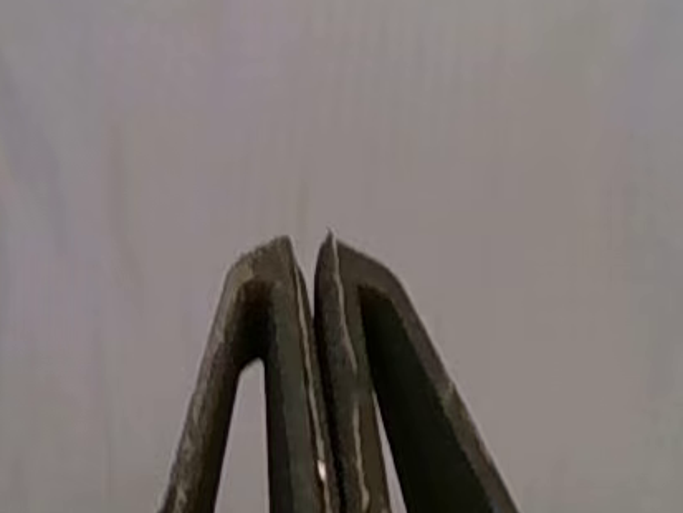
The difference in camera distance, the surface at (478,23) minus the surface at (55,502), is 8.8 cm.
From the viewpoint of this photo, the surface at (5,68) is 35.2 cm away.
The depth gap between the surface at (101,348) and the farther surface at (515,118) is 5.2 cm.
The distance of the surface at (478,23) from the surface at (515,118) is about 4.1 cm.
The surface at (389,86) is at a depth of 36.6 cm.
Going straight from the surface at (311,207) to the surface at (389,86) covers 5.5 cm.
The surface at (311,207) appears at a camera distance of 34.1 cm.
